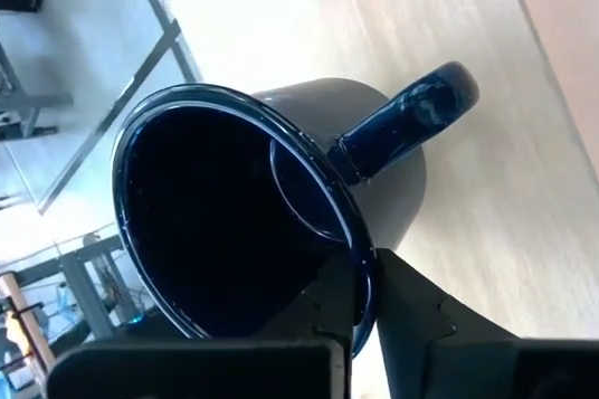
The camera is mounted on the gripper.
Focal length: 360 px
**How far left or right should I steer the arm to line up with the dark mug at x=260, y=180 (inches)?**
2 inches to the left

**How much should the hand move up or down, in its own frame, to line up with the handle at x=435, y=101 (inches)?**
2 inches up

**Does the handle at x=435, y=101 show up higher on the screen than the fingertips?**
yes

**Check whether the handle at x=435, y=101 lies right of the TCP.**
yes

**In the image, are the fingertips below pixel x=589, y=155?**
yes

